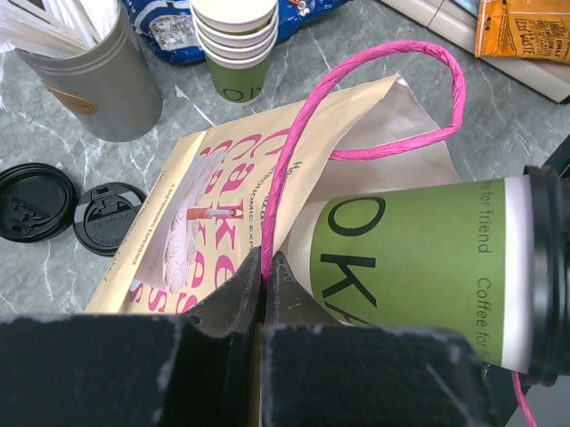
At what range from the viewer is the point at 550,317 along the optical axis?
109mm

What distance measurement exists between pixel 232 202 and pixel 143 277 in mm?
89

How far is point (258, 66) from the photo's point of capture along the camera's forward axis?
1.282 ft

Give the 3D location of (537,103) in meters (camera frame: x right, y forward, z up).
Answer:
(0.386, 0.524, 0.171)

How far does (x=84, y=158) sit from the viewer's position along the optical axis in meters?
0.43

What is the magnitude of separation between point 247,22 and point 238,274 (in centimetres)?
28.7

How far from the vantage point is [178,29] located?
1.413ft

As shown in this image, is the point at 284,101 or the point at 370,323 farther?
the point at 284,101

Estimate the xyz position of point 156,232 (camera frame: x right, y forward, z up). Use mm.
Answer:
(-87, 237, -11)

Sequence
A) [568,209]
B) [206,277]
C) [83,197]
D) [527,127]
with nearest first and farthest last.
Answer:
[568,209] < [206,277] < [83,197] < [527,127]

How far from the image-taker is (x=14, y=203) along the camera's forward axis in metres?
0.39

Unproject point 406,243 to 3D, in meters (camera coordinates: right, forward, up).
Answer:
(0.050, 0.142, -0.011)

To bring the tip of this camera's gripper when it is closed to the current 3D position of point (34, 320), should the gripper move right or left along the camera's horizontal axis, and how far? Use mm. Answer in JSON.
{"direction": "left", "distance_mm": 19}

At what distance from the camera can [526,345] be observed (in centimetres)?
11.6

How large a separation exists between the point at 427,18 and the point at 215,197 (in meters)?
0.50

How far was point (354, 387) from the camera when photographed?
0.03 m

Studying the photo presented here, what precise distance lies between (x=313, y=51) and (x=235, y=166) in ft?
1.23

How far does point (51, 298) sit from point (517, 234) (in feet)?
1.46

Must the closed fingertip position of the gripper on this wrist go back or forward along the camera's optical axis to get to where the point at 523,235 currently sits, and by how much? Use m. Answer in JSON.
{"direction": "back", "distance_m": 0.032}

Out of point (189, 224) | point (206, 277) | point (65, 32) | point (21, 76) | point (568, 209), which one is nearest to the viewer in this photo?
point (568, 209)

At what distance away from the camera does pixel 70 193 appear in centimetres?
39.9

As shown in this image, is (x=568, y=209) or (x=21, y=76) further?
(x=21, y=76)

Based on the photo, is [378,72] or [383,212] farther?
[378,72]

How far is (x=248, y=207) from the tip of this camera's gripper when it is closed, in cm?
3.3

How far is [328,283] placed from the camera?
0.17 m

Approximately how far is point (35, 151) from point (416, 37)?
0.56m

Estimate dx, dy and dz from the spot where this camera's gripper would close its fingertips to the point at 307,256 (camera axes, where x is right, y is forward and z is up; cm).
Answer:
(1.8, 2.4, -0.3)
